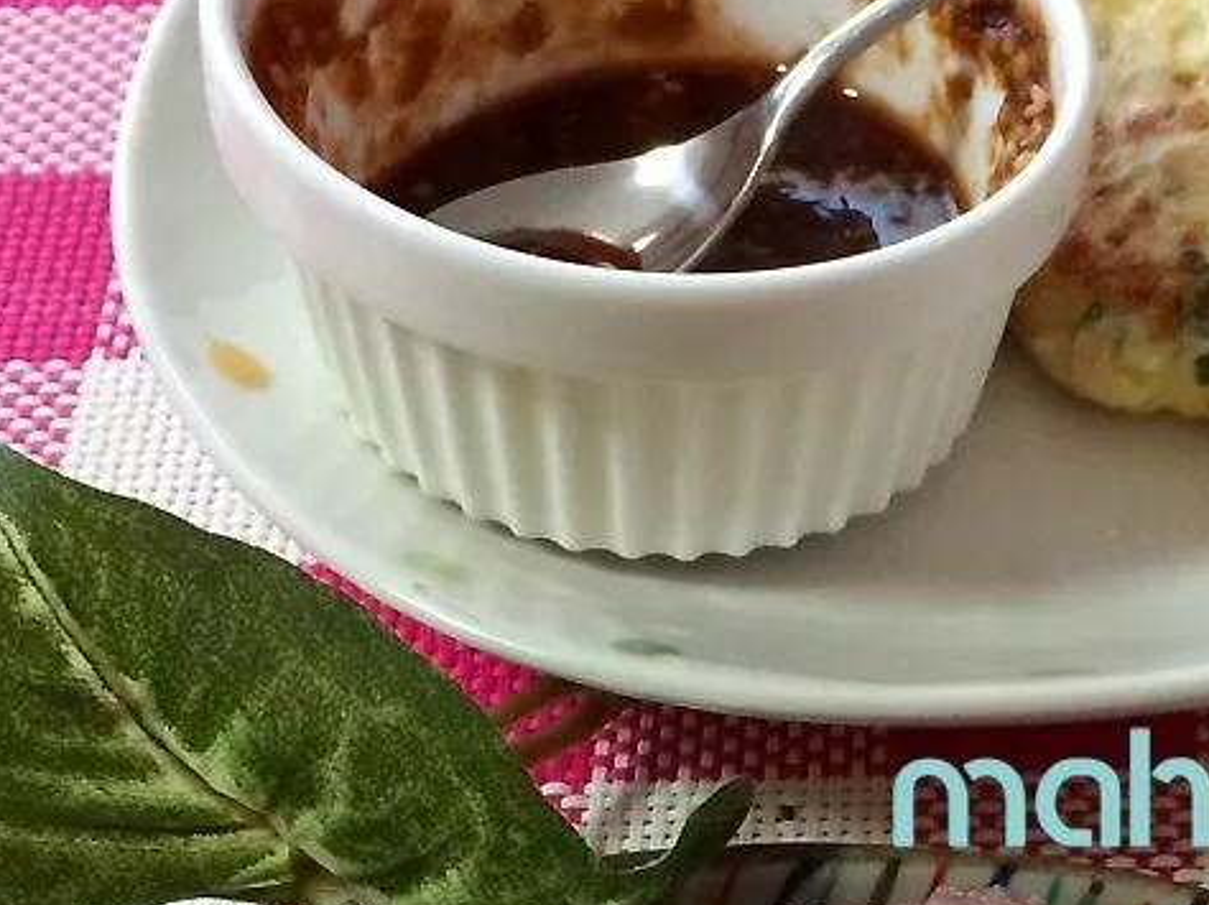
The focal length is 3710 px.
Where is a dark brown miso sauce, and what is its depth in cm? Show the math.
Position in the image: (661, 105)
Opposite edges: (381, 177), (952, 187)
Apparent span = √((952 − 381)² + (187 − 177)²) = 571 px
Actual span ≈ 5.3 cm
Depth = focal length × actual span / apparent span = 3710 × 5.3 / 571 = 34.4 cm
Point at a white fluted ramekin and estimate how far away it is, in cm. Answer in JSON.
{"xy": [615, 342], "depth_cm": 30.6}
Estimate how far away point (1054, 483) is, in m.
0.34
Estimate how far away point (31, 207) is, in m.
0.38
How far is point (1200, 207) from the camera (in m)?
0.35
